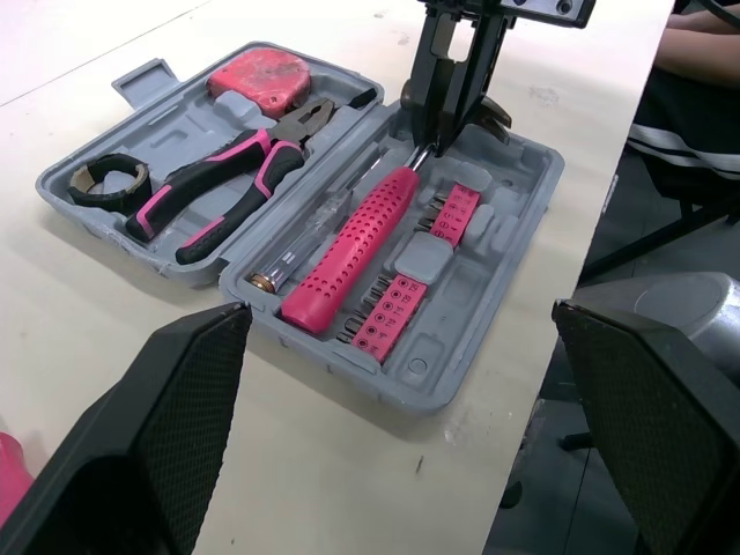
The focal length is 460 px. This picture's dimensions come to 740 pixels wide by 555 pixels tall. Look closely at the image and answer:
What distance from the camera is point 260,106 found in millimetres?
303

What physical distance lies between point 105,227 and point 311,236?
0.332 feet

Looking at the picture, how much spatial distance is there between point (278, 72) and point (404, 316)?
0.691 feet

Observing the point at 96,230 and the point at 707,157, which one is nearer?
the point at 96,230

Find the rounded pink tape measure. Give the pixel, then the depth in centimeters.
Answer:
[260,79], 31.3 centimeters

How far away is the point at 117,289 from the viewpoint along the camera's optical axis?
22.7 centimetres

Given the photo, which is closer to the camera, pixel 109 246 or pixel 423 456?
pixel 423 456

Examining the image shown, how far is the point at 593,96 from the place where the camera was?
1.192 ft

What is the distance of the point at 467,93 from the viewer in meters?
0.235

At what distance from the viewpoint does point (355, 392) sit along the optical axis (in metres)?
0.201

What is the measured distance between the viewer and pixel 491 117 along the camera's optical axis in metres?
0.272

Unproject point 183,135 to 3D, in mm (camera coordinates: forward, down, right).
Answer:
(290, -92, -120)

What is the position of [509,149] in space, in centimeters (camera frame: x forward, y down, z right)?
(28.9, -8.3, 8.9)

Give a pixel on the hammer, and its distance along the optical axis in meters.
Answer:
(495, 117), 0.272 meters

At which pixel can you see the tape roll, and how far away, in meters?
(108, 178), 0.256 meters

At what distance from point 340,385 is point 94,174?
0.186m

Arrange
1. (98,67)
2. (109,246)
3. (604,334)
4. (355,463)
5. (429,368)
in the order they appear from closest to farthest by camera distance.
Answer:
1. (604,334)
2. (355,463)
3. (429,368)
4. (109,246)
5. (98,67)

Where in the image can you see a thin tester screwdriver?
(326, 215)

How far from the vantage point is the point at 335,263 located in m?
0.217

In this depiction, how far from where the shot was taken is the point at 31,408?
191 mm

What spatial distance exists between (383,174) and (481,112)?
2.66 inches

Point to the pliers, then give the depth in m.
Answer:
(232, 174), 0.267 m
